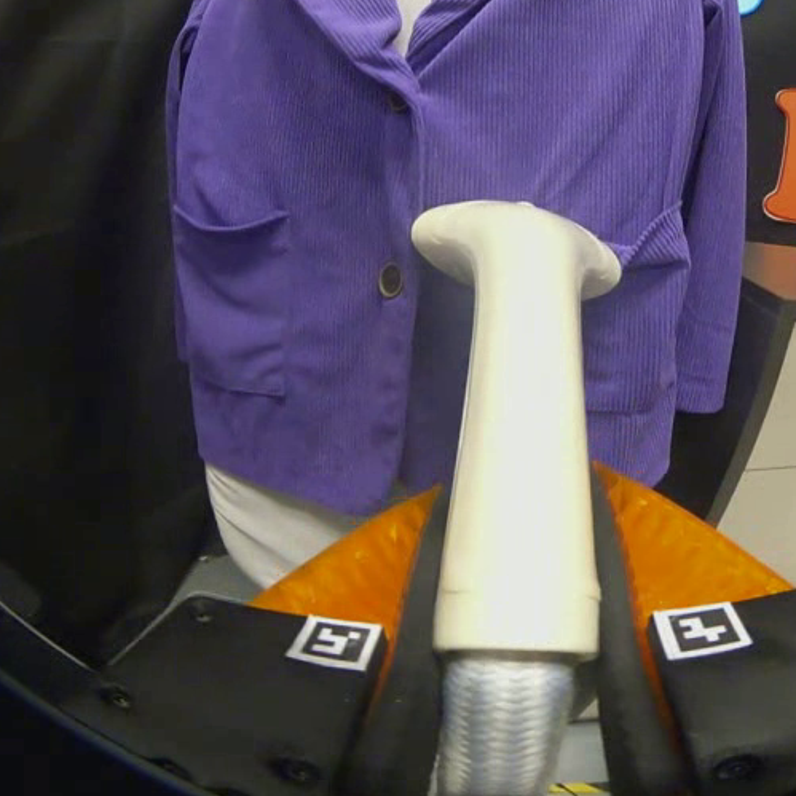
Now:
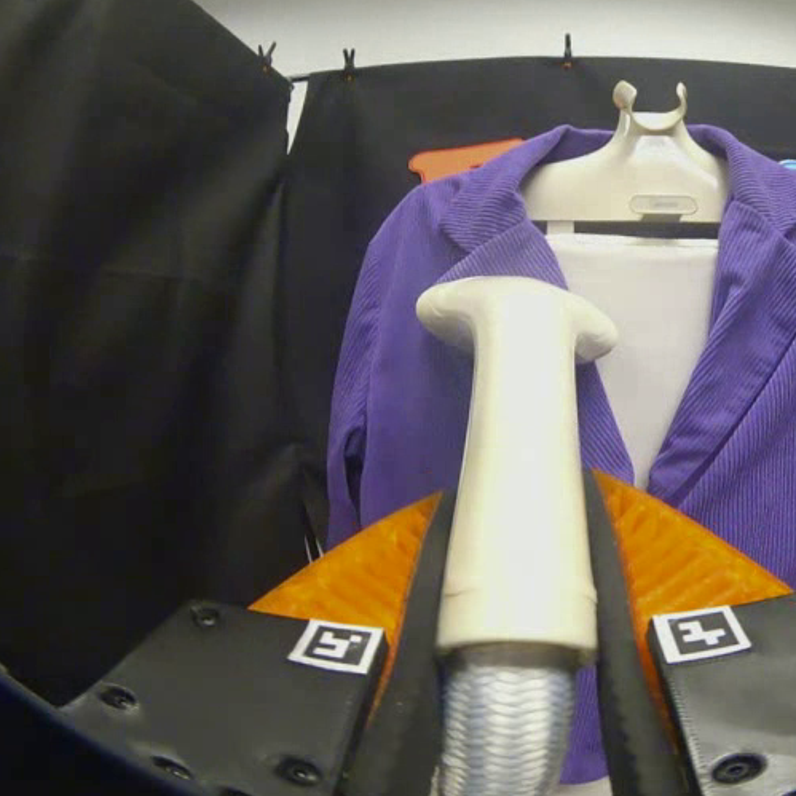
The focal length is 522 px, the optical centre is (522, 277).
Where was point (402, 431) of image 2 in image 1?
[227, 23]
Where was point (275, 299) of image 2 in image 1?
hidden
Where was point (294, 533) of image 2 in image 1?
hidden
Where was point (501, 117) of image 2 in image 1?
out of view
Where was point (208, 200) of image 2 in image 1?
out of view
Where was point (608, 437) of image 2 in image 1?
out of view
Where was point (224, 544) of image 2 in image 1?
[146, 298]
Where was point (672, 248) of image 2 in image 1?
out of view
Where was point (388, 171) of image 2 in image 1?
out of view
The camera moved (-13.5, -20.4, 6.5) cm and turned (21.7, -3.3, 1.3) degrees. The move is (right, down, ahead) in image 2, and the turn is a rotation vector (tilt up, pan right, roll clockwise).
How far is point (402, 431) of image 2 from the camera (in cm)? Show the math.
In image 1: (227, 23)
Lens distortion: too large to triangulate
Depth ≈ 32.1 cm
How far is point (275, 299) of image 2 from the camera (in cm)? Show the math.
In image 1: hidden, so can't triangulate
Depth ≈ 109.8 cm
